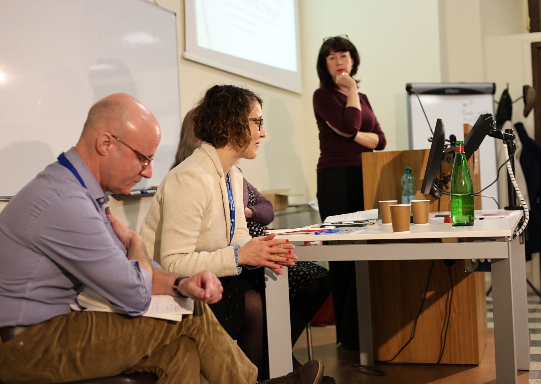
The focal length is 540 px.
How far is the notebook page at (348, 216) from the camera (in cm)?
228.9
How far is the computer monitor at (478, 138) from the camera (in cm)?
229.1
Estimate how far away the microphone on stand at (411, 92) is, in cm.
405.5
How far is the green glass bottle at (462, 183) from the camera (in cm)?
185.5
